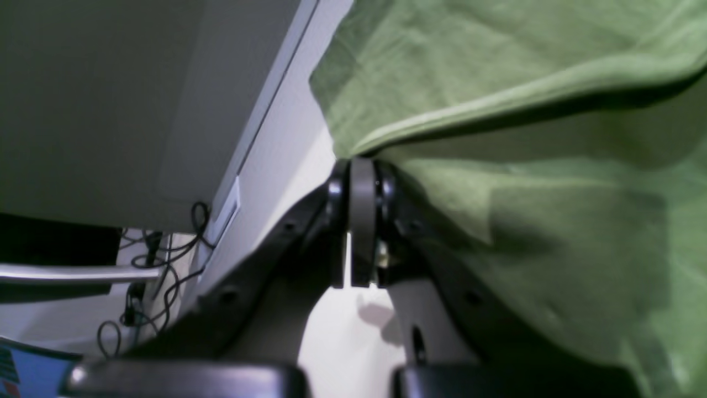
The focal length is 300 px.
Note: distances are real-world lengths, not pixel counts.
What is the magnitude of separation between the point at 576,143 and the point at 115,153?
22.72 inches

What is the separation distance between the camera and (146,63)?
39.2cm

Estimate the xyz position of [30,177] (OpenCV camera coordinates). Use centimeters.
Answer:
(-48.8, -3.6, 43.5)

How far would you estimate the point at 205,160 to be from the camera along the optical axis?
0.52 metres

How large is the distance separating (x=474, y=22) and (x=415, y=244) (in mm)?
146

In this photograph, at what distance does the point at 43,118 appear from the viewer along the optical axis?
0.39 metres

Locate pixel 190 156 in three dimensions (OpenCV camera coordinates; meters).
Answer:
(-0.289, -0.077, 0.510)

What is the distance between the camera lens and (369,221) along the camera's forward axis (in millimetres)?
95

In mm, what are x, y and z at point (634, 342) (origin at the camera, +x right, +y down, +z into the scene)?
(83, 43, 90)

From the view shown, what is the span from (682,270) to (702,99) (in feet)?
0.17

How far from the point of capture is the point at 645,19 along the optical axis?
103mm

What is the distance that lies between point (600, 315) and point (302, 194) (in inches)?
9.86

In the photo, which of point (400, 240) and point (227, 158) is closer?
point (400, 240)

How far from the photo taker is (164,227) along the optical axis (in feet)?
1.95

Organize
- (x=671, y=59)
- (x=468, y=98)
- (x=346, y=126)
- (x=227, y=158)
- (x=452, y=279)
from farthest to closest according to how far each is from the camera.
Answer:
(x=227, y=158)
(x=346, y=126)
(x=468, y=98)
(x=671, y=59)
(x=452, y=279)

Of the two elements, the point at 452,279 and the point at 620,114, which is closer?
the point at 452,279

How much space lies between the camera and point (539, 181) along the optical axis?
0.11 meters

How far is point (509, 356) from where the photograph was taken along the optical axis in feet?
0.17

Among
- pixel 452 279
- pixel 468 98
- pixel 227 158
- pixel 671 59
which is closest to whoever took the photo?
pixel 452 279

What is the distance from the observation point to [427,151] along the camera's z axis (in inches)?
5.99

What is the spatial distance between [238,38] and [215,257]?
1.175 ft

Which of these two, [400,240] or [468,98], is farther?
[468,98]

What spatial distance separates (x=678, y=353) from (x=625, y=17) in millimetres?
114
